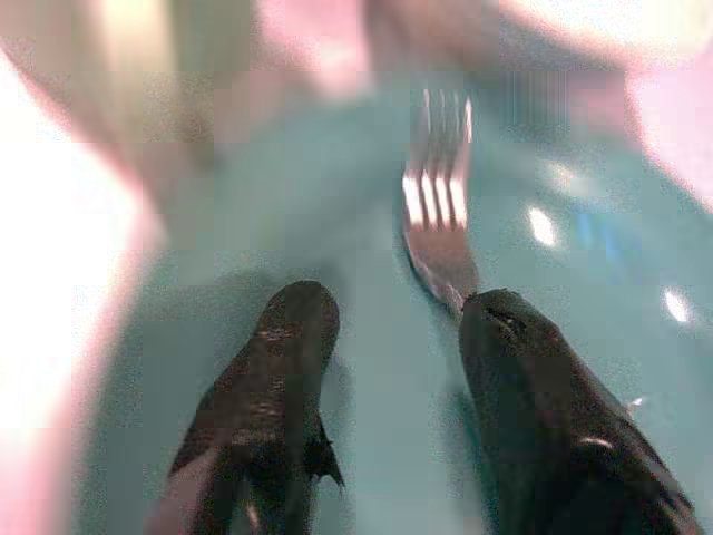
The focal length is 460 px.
The surface at x=355, y=312 is how far from the camera?
0.125 metres
Estimate the distance from the camera to the surface at x=50, y=417.
0.099 metres
the depth at the surface at x=486, y=120?
0.152 metres
distance camera the surface at x=309, y=217
0.125 metres
which is deeper the surface at x=579, y=196 or the surface at x=596, y=394
the surface at x=579, y=196
